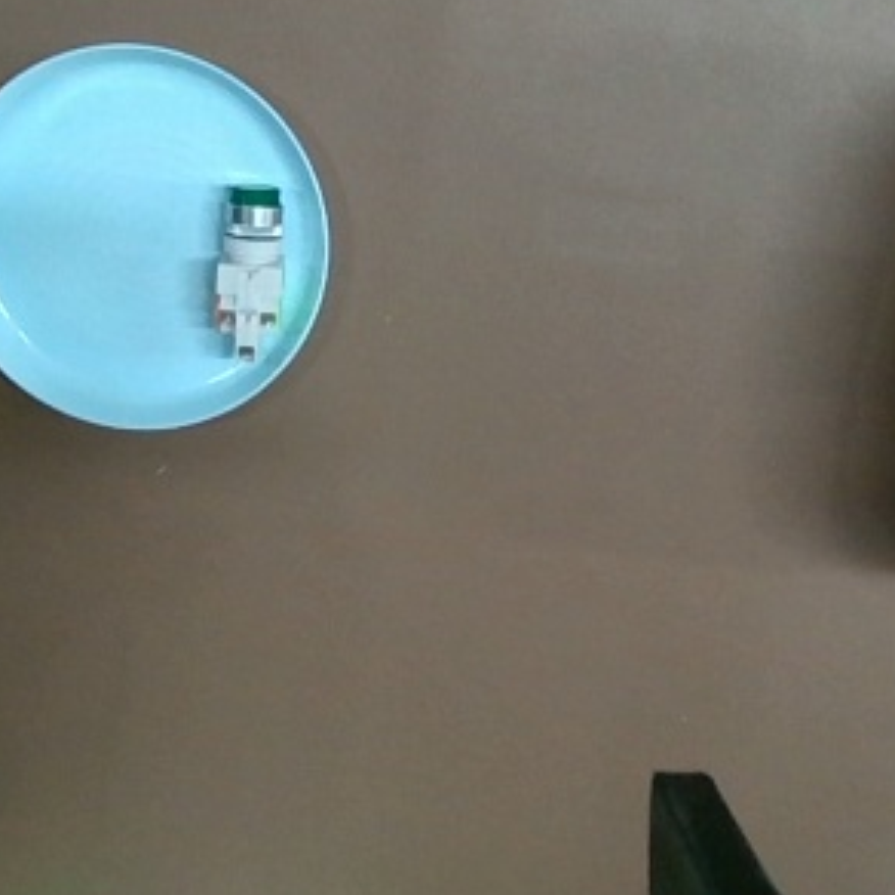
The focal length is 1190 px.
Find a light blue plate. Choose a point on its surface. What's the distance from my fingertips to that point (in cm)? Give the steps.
Where the fingertips would meet: pixel (306, 803), depth: about 16.4 cm
Light blue plate: pixel (87, 182), depth: about 57.0 cm
Forward = object depth - fingertip depth = 57.0 - 16.4 = 40.6 cm
Right of the fingertips: about -13.1 cm
Down from the fingertips: about -14.5 cm
Straight-line distance = sqrt(forward^2 + right^2 + down^2) = sqrt(40.6^2 + (-13.1)^2 + (-14.5)^2) = 45.1 cm
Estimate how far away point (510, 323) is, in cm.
58.9
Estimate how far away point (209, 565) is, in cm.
62.6
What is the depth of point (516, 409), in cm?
60.0
